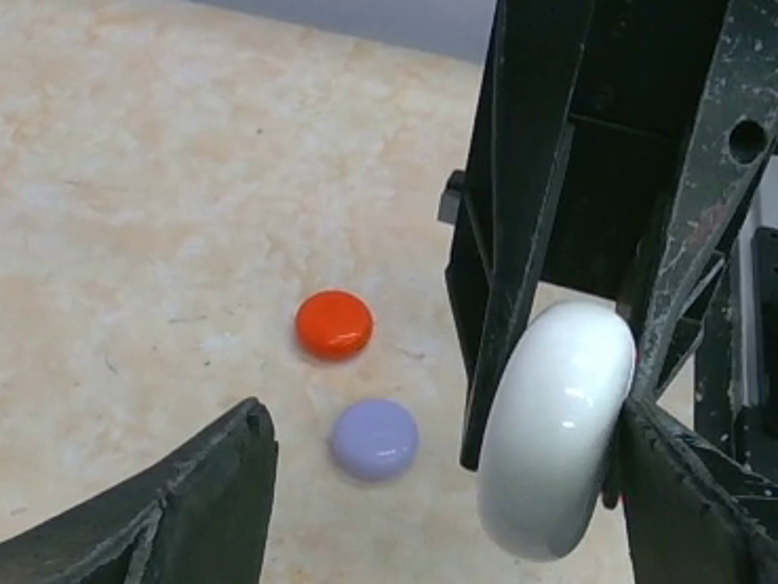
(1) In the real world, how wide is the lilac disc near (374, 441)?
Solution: Around 2 inches across.
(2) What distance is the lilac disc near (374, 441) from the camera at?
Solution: Roughly 18 inches.
